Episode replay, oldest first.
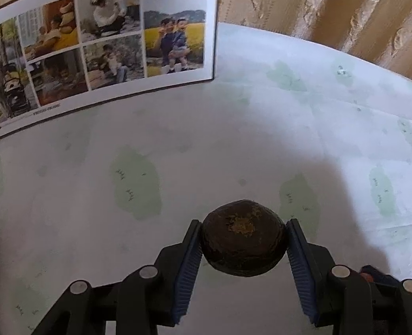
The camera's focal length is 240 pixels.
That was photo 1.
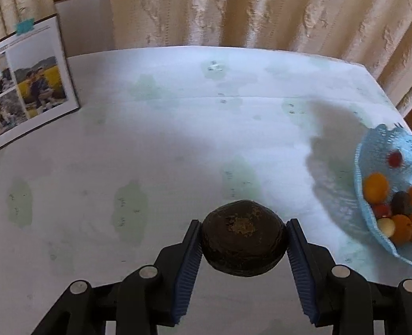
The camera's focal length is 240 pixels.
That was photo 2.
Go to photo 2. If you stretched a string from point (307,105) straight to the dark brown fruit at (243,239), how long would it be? About 31.8 centimeters apart.
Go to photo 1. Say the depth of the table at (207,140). 24.3 centimeters, roughly.
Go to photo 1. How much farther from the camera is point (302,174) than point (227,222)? By about 12.5 centimeters.
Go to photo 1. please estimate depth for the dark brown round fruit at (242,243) Estimated at 10.2 centimeters.
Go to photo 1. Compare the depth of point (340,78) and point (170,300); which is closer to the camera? Point (170,300), I think.
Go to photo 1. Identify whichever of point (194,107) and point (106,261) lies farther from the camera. Point (194,107), I'd say.
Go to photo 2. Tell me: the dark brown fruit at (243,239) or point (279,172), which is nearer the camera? The dark brown fruit at (243,239) is nearer.
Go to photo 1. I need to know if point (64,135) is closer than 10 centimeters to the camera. No
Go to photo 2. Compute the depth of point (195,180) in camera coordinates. Maybe 27.1 centimeters.
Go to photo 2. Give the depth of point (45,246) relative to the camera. 21.3 centimeters from the camera.
